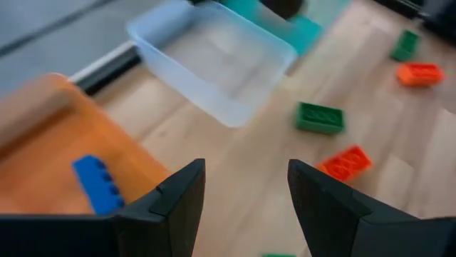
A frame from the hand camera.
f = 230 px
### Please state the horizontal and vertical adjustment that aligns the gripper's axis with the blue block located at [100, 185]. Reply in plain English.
0.14m to the left and 0.07m down.

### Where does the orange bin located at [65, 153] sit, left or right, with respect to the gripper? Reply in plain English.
I'd say left.

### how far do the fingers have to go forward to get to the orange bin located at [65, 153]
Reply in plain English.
Roughly 0.14m ahead of the tips.

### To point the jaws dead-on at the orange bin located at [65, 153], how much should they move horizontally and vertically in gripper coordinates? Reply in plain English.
You'd move 0.20m to the left and 0.06m down.

